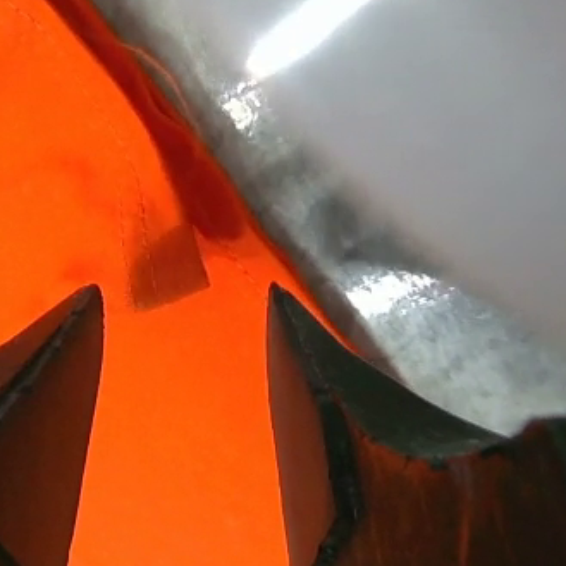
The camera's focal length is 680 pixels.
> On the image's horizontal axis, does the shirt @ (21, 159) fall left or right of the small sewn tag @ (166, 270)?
left
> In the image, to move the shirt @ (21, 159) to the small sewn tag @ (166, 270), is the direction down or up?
down
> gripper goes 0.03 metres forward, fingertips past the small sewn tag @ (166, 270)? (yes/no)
yes
